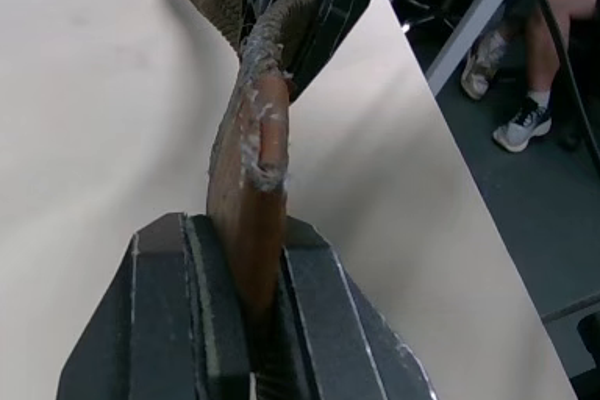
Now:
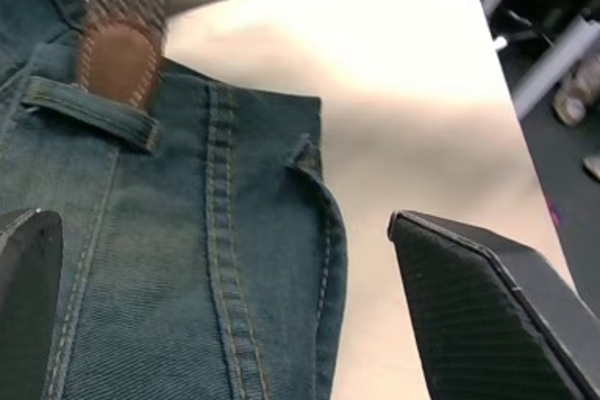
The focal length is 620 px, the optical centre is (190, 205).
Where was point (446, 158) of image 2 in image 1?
[389, 159]
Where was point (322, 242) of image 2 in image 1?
moved
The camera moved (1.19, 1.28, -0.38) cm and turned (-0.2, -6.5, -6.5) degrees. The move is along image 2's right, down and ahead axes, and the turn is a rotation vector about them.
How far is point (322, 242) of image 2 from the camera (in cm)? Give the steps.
Match in image 1: it moved, so can't triangulate
Depth by eye ≈ 23.7 cm
